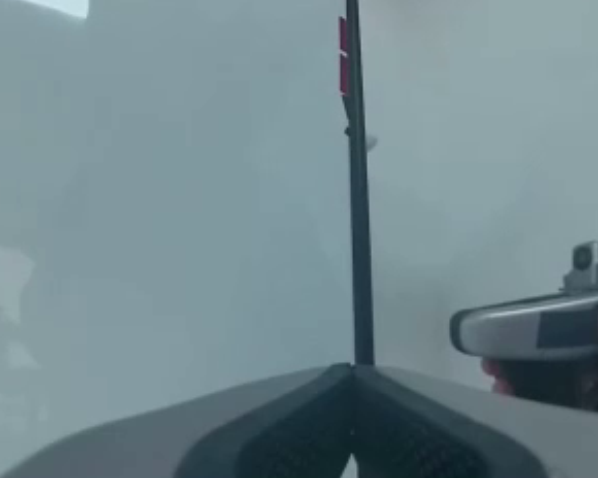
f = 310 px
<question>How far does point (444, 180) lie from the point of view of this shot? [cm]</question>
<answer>80.6 cm</answer>
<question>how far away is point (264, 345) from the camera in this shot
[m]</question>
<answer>0.209 m</answer>
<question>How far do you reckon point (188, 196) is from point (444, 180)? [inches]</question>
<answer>31.0 in</answer>
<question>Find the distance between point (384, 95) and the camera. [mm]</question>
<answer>843 mm</answer>
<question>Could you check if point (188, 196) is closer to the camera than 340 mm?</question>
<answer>Yes</answer>
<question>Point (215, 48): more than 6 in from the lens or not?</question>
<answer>Yes</answer>
